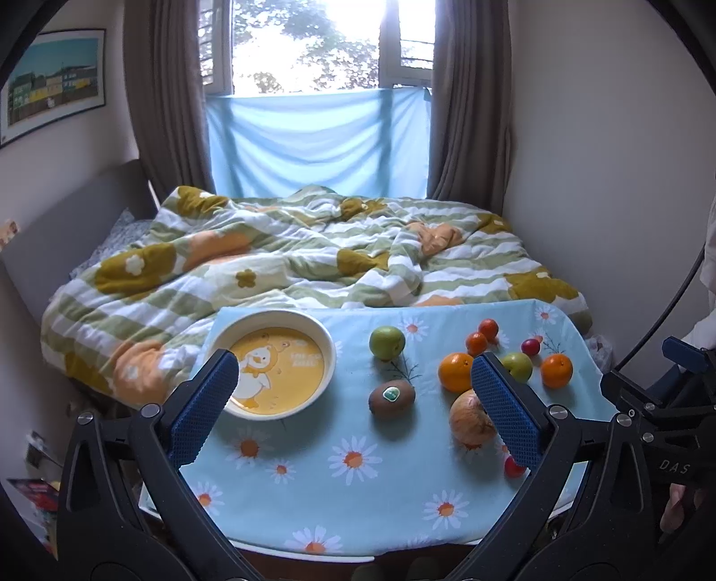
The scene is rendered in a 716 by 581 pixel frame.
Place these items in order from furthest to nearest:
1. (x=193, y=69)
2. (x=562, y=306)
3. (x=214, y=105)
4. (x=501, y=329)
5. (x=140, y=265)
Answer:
(x=214, y=105), (x=193, y=69), (x=140, y=265), (x=562, y=306), (x=501, y=329)

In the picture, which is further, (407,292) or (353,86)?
(353,86)

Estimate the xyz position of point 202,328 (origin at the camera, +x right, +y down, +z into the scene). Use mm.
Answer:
(-430, 153, 680)

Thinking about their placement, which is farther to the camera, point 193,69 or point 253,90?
point 253,90

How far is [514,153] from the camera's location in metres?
1.178

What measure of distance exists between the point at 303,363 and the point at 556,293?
67.5 centimetres

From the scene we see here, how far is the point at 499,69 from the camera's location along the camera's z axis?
1000mm

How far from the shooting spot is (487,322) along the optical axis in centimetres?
41.7

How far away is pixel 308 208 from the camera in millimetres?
1226

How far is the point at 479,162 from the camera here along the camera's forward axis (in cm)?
135.8

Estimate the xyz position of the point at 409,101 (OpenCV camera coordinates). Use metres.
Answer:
(0.300, -0.970, 1.312)

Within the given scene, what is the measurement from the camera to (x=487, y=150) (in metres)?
1.307

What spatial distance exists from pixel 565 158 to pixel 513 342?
2.977 ft

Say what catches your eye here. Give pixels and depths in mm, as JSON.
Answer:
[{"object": "green apple", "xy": [387, 343], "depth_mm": 382}, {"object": "green sticker", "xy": [392, 399], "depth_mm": 314}, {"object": "light blue daisy-print cloth", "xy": [358, 492], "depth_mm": 242}]

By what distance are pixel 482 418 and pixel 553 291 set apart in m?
0.559

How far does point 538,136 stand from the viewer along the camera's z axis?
952 mm

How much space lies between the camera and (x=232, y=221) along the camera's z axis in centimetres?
93.3

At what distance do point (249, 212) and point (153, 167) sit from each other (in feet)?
2.930
